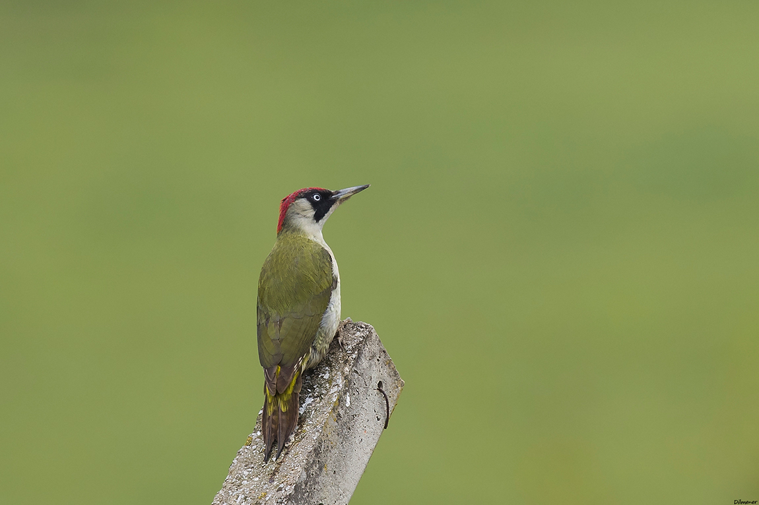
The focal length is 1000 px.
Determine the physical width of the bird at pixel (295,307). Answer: 84 millimetres.
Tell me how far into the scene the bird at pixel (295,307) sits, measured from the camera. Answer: 1035 millimetres.
